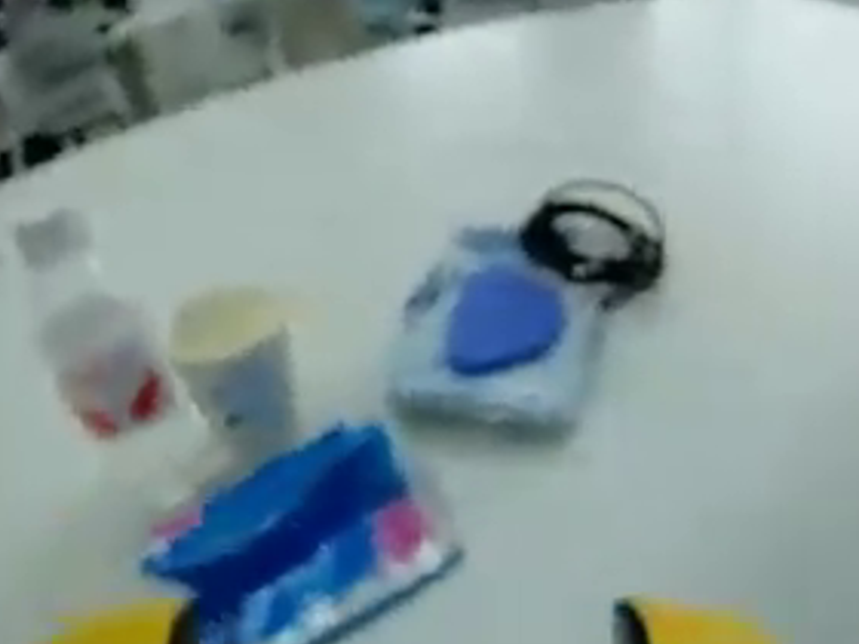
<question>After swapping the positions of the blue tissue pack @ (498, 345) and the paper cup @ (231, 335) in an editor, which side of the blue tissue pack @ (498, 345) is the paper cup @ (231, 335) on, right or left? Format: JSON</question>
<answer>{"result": "right"}</answer>
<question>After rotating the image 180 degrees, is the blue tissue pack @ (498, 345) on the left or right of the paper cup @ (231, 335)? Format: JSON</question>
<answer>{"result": "left"}</answer>
